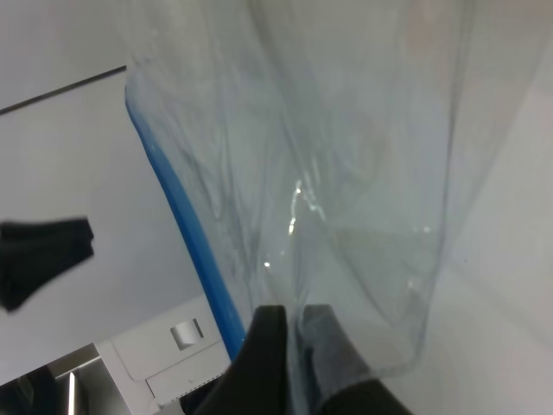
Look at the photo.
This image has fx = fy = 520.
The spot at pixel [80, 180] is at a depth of 20.5 inches.
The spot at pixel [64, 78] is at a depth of 18.7 inches.
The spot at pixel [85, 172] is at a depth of 20.4 inches.
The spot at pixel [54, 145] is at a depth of 19.6 inches.
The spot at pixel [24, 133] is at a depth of 19.1 inches.
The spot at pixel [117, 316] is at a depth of 24.8 inches.
